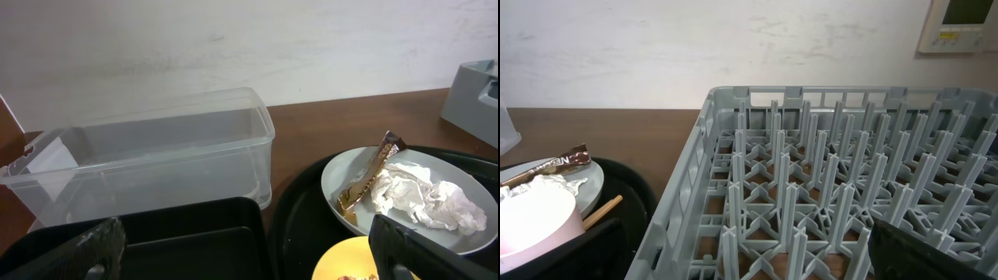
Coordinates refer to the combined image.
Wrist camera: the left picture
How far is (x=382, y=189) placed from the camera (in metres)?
0.31

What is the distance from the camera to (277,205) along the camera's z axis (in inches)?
12.42

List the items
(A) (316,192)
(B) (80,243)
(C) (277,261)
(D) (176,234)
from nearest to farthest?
(B) (80,243) → (C) (277,261) → (D) (176,234) → (A) (316,192)

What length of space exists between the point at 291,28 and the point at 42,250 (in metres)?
0.55

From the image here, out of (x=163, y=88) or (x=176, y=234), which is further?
(x=163, y=88)

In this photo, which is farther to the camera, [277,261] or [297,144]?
[297,144]

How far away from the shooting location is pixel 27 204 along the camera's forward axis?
0.29 meters

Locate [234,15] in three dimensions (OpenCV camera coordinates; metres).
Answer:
(-0.030, -0.257, 0.515)

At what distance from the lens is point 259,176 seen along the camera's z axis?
32.9 cm

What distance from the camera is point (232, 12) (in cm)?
51.2

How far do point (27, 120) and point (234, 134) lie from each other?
0.51 meters

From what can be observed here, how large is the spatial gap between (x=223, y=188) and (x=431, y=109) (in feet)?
1.60

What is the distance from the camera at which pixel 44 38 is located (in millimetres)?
506

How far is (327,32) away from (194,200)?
0.45 meters

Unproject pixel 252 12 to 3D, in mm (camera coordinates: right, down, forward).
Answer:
(6, -263, 516)

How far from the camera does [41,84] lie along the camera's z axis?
0.55 meters

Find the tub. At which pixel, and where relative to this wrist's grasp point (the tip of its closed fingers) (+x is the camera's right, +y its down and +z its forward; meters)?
(156,156), offset (-0.103, -0.017, 0.185)

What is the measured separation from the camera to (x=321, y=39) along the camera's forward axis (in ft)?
1.81
